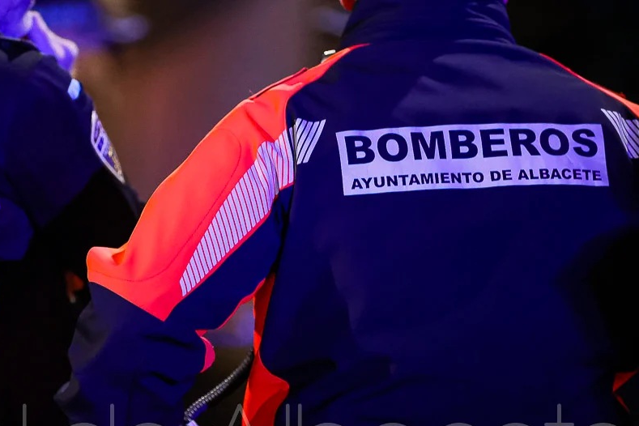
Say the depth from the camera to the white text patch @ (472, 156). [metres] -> About 1.582 metres from the camera.
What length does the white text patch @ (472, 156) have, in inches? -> It's about 11.5 inches long.
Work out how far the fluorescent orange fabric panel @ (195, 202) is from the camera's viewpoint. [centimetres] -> Depth: 157.8 centimetres.
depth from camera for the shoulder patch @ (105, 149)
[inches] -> The depth is 74.8 inches.
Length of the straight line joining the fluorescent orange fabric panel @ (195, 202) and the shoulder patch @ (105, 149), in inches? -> Roughly 13.9 inches in a straight line.
